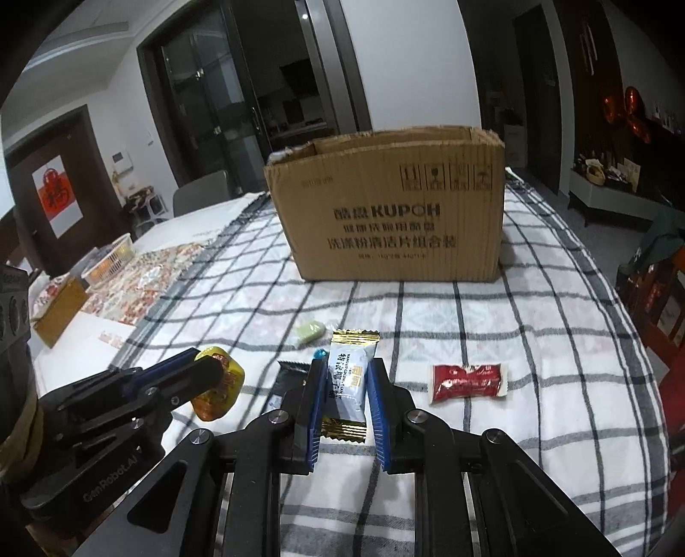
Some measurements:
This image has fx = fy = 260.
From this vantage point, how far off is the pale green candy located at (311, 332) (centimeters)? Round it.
around 26 cm
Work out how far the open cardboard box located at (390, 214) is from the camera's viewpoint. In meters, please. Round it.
around 0.24 m
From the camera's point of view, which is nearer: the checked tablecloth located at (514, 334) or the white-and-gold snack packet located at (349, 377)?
the white-and-gold snack packet
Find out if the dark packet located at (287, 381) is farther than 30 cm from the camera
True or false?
false
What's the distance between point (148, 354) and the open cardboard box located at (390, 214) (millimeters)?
around 367 mm
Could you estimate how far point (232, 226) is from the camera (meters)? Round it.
around 0.59 m
